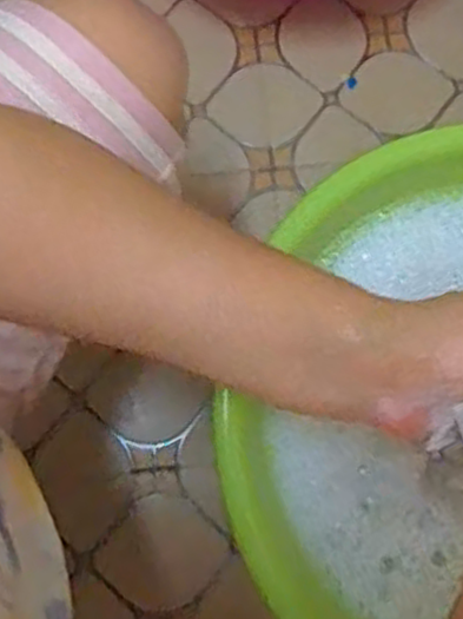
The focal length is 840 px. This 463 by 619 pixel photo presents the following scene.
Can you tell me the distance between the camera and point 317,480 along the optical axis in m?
0.526

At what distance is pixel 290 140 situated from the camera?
902 millimetres

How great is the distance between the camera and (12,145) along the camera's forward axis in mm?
372

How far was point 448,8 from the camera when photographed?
887 mm

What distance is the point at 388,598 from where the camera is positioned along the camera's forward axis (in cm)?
51.9

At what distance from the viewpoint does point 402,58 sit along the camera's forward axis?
0.904 meters

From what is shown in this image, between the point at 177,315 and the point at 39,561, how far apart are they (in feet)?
0.568

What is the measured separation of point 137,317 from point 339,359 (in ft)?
0.309

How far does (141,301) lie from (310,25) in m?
0.627

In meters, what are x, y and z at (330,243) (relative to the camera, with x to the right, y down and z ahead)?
(0.063, -0.043, 0.534)

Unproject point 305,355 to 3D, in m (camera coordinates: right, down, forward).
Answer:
(0.034, 0.019, 0.392)

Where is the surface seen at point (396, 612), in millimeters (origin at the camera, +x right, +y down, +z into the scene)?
(94, 169, 517)

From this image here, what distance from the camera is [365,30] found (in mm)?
911

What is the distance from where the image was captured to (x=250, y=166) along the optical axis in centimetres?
89.8

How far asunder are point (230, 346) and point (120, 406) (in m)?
0.494

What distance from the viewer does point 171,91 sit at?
0.462 meters

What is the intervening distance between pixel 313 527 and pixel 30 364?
0.641ft

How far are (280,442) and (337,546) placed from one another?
0.218ft
